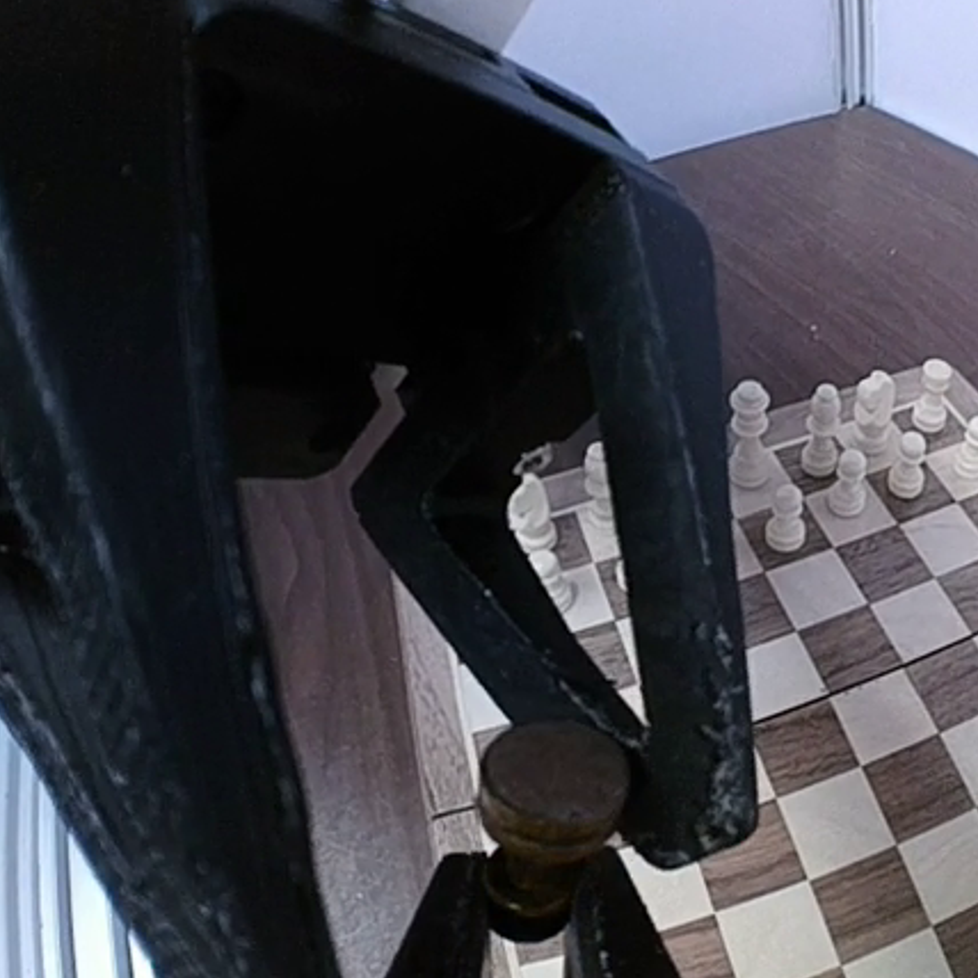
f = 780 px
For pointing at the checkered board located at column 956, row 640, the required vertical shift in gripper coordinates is down.
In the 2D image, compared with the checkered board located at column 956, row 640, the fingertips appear lower.
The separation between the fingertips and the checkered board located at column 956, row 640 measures 22.1 centimetres.
